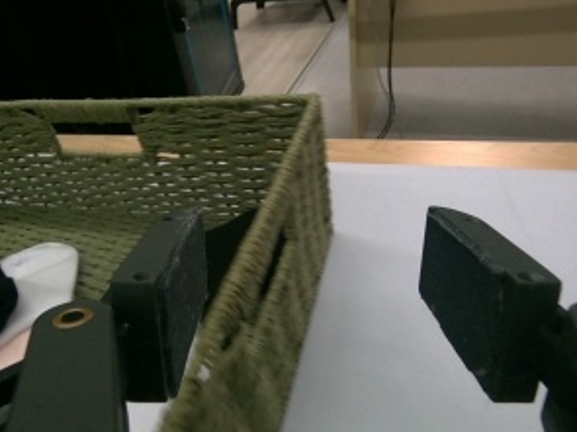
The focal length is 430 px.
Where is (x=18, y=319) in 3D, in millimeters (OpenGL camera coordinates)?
(-182, -70, -282)

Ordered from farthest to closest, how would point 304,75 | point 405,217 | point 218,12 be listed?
point 304,75 → point 218,12 → point 405,217

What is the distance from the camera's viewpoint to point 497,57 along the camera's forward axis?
1369 mm

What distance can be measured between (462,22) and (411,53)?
17.3 centimetres

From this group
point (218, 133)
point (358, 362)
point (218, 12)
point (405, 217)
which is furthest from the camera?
point (218, 12)

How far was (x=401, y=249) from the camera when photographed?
321mm

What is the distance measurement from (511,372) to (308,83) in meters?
2.276

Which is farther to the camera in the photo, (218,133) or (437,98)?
(437,98)

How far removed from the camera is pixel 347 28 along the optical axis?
2.831 m

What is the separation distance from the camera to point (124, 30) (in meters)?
1.397

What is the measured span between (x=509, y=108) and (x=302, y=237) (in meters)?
1.887

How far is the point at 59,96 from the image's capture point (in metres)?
1.516

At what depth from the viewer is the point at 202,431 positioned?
0.148 m

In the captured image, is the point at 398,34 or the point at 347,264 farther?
the point at 398,34

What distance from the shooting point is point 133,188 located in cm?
36.9

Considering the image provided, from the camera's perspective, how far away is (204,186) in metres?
0.348

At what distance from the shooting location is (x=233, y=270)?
165mm

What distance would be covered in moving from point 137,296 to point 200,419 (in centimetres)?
9.5

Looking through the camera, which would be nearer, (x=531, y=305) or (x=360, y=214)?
(x=531, y=305)

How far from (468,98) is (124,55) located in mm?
1463

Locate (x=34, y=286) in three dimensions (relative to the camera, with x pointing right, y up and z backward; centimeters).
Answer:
(-19.0, -5.3, -31.2)

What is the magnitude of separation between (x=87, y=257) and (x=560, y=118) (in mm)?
1891

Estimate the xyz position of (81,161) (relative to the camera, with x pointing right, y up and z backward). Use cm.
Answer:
(-17.8, 4.7, -36.1)
